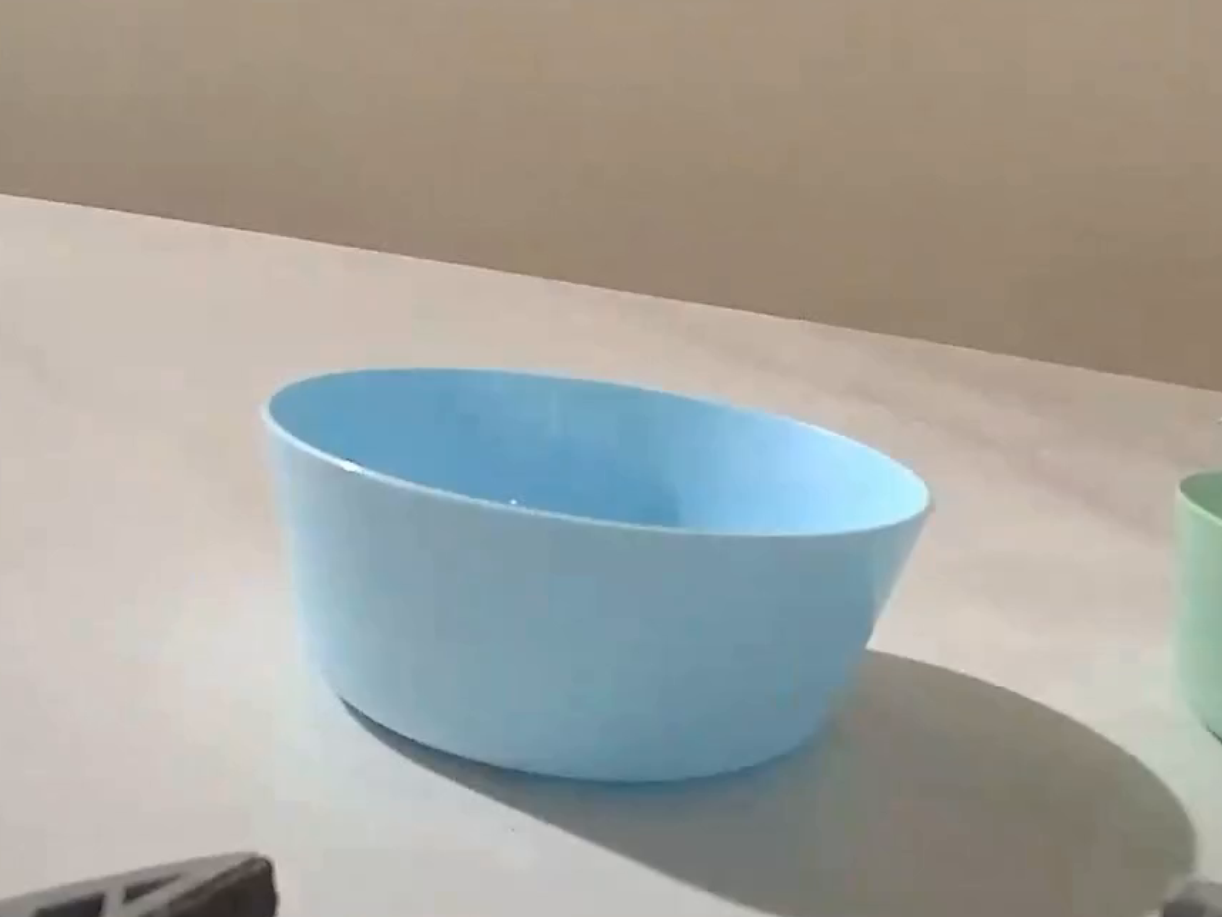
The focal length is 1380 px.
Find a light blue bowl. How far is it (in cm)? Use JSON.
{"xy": [560, 577], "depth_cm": 19.5}
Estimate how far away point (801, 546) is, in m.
0.20
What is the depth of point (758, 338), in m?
0.81
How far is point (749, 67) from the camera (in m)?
1.16
